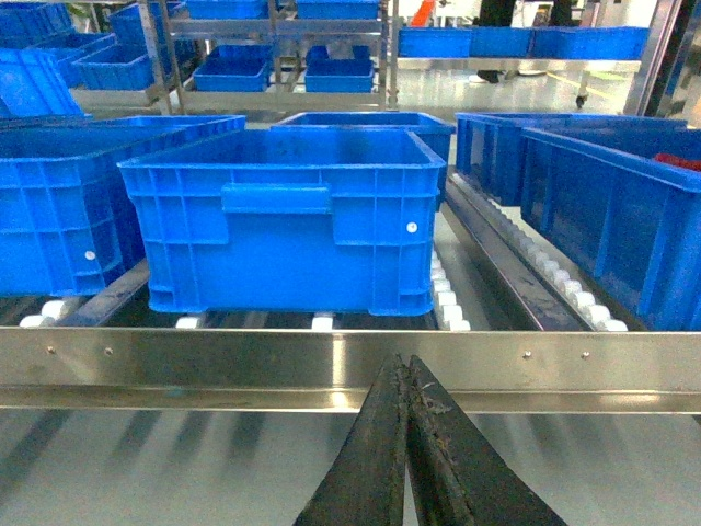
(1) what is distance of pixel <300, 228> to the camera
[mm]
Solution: 433 mm.
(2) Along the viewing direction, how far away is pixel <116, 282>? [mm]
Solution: 505 mm.
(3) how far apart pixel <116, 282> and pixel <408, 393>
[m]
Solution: 0.510 m.
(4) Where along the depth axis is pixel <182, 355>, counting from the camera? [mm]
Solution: 430 mm.
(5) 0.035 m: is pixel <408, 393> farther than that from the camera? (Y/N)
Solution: Y.
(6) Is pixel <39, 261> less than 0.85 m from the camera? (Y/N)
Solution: Y.
